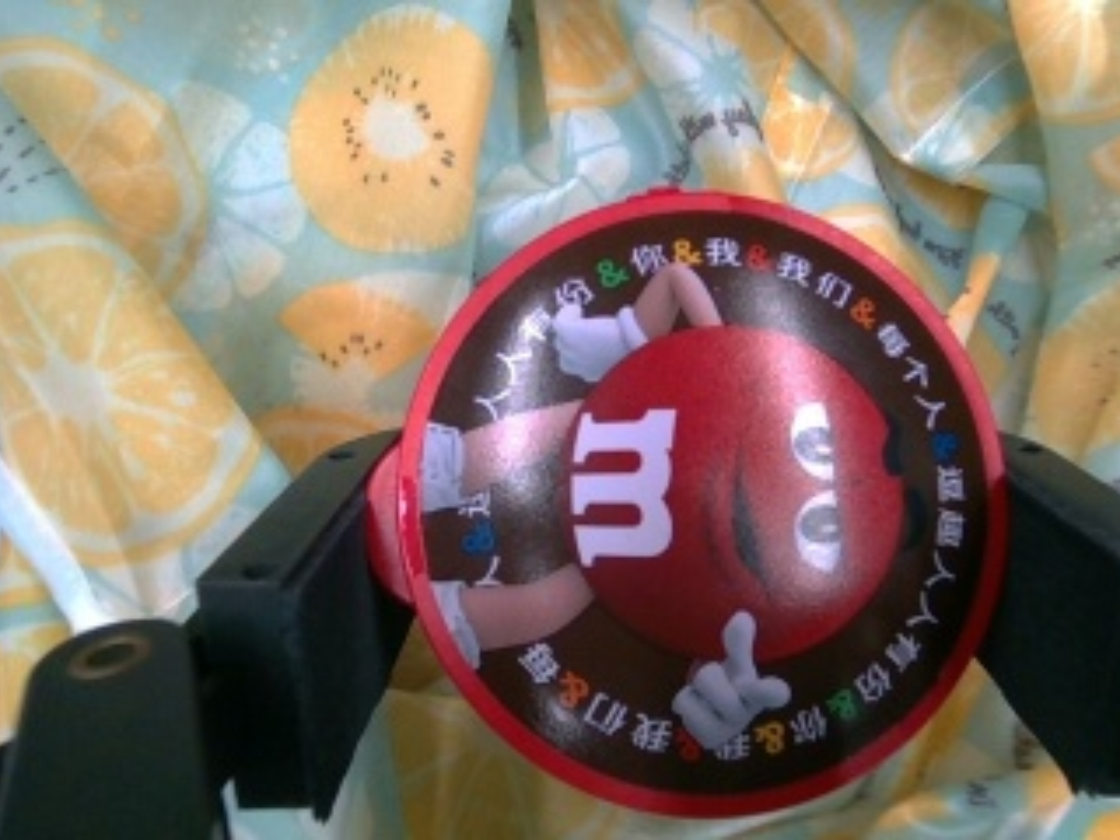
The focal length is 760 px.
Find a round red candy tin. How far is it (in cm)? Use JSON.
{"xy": [701, 502], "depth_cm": 7.9}
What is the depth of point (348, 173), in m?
0.149
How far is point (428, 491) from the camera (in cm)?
7.8
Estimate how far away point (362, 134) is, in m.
0.149
